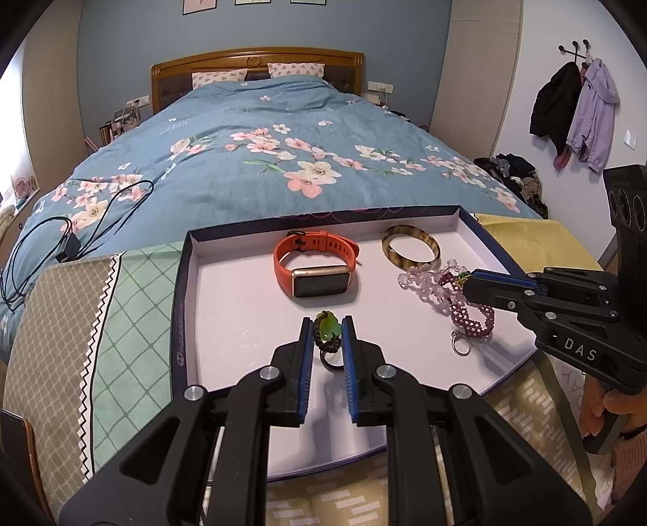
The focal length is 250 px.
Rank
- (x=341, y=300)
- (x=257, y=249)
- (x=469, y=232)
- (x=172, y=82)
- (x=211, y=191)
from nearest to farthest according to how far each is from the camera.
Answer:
(x=341, y=300)
(x=257, y=249)
(x=469, y=232)
(x=211, y=191)
(x=172, y=82)

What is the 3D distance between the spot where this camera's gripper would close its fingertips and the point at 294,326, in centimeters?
4.4

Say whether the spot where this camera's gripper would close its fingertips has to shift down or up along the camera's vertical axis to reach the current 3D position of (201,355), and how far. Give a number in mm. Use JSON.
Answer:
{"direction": "down", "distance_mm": 28}

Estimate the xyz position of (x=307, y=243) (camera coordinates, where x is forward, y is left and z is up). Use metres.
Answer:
(0.216, 0.016, 0.015)

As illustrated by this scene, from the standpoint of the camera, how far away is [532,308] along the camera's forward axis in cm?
10.1

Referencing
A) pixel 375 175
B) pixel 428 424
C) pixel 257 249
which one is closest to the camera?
pixel 428 424

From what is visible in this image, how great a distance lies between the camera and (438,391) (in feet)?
0.234

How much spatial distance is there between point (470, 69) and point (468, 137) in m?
0.672

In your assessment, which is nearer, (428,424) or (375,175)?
(428,424)

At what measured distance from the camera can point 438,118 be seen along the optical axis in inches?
80.27

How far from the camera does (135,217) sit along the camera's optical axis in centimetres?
34.1

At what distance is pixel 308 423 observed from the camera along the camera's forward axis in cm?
12.0

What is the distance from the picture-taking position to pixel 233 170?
424 millimetres

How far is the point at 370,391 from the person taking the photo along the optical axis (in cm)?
7.3

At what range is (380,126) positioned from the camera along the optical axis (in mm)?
991

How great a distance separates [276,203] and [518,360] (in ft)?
1.259

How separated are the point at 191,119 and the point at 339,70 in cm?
146.1

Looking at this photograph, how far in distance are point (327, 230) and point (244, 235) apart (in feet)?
0.245

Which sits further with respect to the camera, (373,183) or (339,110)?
(339,110)

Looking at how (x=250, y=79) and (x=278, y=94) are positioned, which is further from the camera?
(x=250, y=79)

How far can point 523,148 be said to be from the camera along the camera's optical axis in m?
1.213

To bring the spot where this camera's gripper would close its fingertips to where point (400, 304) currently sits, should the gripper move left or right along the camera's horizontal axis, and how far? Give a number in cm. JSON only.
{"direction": "right", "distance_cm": 5.9}

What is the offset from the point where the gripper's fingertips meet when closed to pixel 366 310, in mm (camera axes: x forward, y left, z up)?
(52, -31, -2)

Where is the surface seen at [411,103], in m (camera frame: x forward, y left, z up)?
(1.999, -0.842, 1.549)

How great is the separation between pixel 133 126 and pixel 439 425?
2473 mm

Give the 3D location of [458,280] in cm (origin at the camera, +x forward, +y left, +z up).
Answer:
(15.7, -9.3, -1.3)

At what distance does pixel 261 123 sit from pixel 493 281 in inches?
31.30
